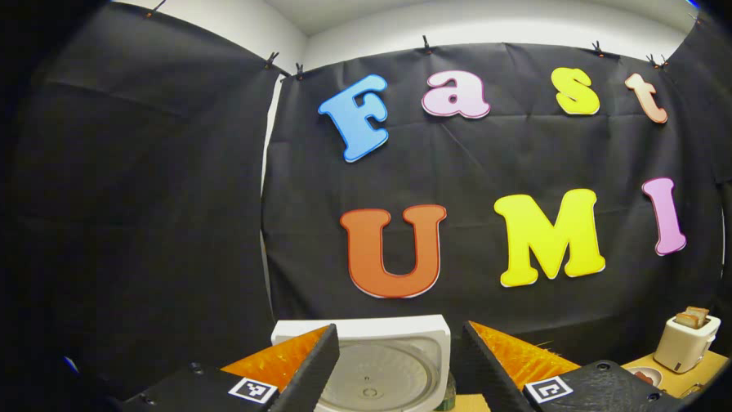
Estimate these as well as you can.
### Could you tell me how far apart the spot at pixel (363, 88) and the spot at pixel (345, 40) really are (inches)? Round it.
I'd say 34 inches.

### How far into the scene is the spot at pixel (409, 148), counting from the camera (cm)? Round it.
Somewhere near 78 centimetres.

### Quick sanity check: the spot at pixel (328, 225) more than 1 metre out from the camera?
no

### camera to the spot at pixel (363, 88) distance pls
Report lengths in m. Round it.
0.88 metres from the camera.

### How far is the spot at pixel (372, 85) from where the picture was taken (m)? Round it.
Looks like 0.87 metres.

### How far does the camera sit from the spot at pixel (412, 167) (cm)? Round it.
77 centimetres, roughly.

